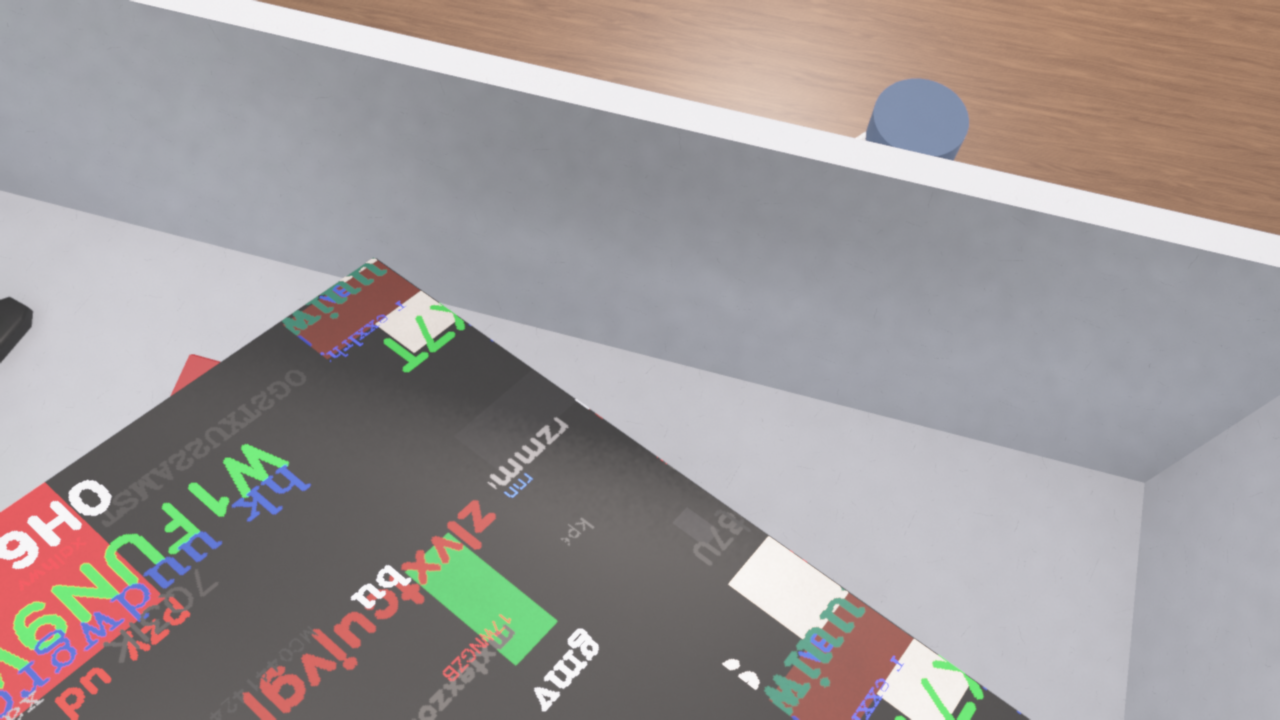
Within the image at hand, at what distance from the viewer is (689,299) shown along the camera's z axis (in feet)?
1.296

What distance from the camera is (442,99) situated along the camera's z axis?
32.0 centimetres

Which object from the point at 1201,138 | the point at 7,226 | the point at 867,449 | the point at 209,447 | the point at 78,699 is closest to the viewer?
the point at 78,699

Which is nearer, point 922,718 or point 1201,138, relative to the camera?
point 922,718

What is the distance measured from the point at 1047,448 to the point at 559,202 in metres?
0.225

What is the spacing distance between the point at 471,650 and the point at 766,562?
0.267 feet

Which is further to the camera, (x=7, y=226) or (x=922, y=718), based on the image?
(x=7, y=226)

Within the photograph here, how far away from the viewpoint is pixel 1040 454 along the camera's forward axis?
43.5cm

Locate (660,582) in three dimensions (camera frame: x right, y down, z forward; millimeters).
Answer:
(5, 59, 277)

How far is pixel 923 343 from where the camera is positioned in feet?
1.234

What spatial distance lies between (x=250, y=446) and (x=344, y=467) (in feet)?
0.090

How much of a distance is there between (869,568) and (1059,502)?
8.5 cm

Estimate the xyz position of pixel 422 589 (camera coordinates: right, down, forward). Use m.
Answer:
(-0.056, 0.059, 0.270)

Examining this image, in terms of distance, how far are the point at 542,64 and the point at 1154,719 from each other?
1393mm

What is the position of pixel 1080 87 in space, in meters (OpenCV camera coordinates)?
(0.666, -0.412, 1.584)

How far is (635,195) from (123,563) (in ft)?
0.597

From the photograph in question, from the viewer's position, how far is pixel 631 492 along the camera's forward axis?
294mm

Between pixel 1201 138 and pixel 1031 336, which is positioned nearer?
pixel 1031 336

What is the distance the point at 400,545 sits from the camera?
0.909 ft

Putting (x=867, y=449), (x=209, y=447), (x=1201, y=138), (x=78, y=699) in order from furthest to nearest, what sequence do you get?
(x=1201, y=138)
(x=867, y=449)
(x=209, y=447)
(x=78, y=699)

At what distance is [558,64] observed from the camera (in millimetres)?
1596

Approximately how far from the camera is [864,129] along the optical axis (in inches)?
61.09

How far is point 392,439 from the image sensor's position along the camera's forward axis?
0.298 metres
